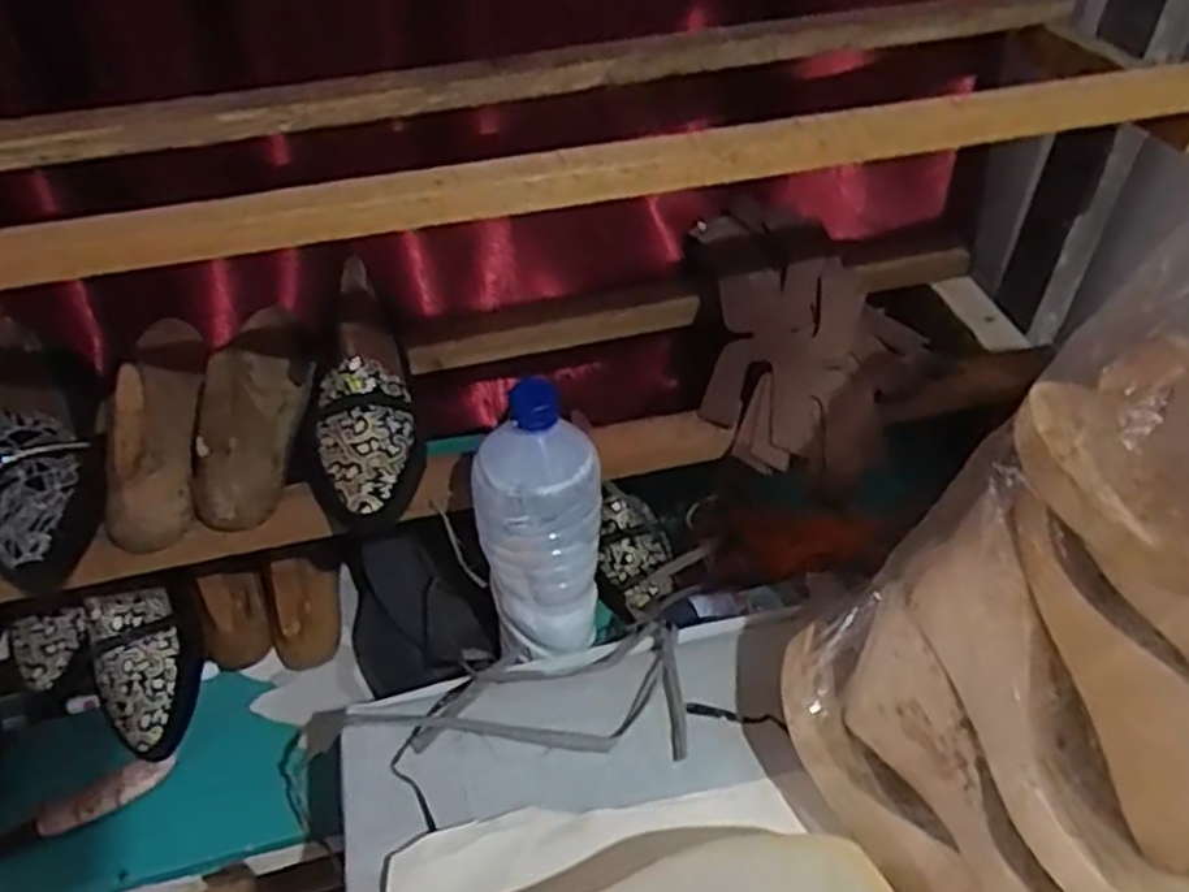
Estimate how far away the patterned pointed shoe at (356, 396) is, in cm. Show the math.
Edges: (346, 261), (400, 518)
Physical size across the line of sight ≈ 19.8 cm
Apparent size = sqrt((400 - 346)^2 + (518 - 261)^2) = 263 px
Focal length ≈ 900 px
Depth = focal length * physical size / apparent size = 900 * 19.8 / 263 = 67.8 cm
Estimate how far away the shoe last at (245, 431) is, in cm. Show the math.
Edges: (271, 306), (232, 531)
Physical size across the line of sight ≈ 16.7 cm
Apparent size = sqrt((271 - 232)^2 + (531 - 306)^2) = 228 px
Depth = focal length * physical size / apparent size = 900 * 16.7 / 228 = 65.9 cm
